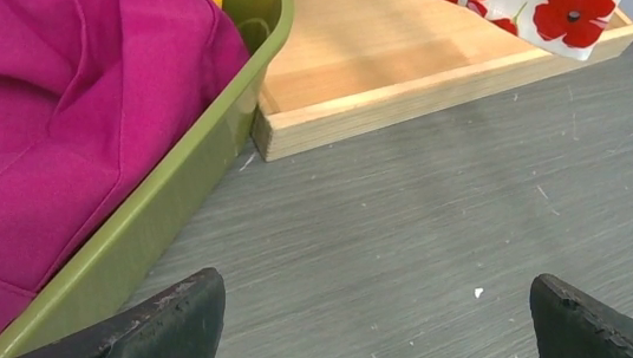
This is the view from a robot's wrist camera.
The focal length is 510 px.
- What depth would a depth sensor at the camera report for the table @ (374,292)?
(a) 8.3 inches
(b) 64.9 inches
(c) 16.5 inches
(d) 32.8 inches
- (c) 16.5 inches
- Does point (171,77) lie farther from the camera than point (613,44)?
(a) Yes
(b) No
- (b) No
- Guess how far point (613,196) is from the lens.
(a) 43.8 inches
(b) 20.4 inches
(c) 9.5 inches
(d) 94.2 inches
- (b) 20.4 inches
- Which is the far one, point (183,96) or point (30,208)?
(a) point (30,208)
(b) point (183,96)
- (b) point (183,96)
- what is distance of point (472,134) to the camera
(a) 20.6 inches
(b) 29.9 inches
(c) 43.3 inches
- (a) 20.6 inches
- depth from camera for point (519,140)
(a) 11.6 inches
(b) 38.0 inches
(c) 68.9 inches
(d) 21.0 inches
- (d) 21.0 inches
- how far between point (30,208) and the table @ (374,292)
(a) 10.8 inches
(b) 16.3 inches
- (a) 10.8 inches
